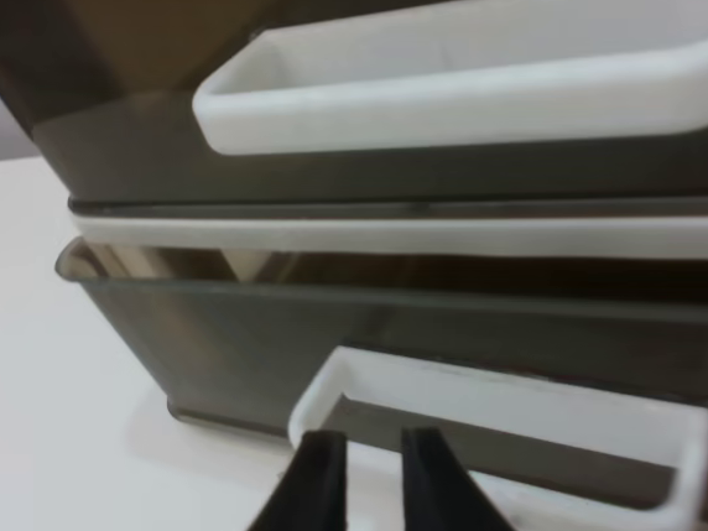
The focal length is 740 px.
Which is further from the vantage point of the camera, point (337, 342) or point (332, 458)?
point (337, 342)

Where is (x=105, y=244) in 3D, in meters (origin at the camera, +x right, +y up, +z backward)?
(-0.085, 0.007, -0.257)

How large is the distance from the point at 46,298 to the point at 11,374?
62 millimetres

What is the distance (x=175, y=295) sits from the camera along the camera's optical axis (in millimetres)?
240

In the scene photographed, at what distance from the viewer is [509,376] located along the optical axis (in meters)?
0.195

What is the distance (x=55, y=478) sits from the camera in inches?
12.45

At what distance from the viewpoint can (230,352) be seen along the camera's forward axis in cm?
25.3

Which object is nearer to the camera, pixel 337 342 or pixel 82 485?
pixel 337 342

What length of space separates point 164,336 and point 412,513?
7.04 inches

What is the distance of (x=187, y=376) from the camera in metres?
0.281

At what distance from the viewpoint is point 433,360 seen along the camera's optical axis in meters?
0.206

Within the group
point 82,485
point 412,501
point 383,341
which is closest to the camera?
point 412,501

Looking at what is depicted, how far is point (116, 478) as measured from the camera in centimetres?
30.3

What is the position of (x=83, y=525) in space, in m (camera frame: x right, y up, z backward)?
(-0.105, -0.101, -0.290)

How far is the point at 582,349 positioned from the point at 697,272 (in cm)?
3.3

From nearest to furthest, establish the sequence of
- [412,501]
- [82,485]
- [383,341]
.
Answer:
1. [412,501]
2. [383,341]
3. [82,485]

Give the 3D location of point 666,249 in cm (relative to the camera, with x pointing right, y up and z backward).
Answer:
(6.5, 0.3, -15.7)

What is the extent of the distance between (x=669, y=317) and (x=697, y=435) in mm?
33

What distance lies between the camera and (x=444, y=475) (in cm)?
9.8

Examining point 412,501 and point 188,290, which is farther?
point 188,290

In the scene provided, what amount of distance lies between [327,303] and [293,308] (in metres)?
0.014

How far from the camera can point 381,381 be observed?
8.46 inches

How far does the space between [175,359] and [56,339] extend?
0.155m
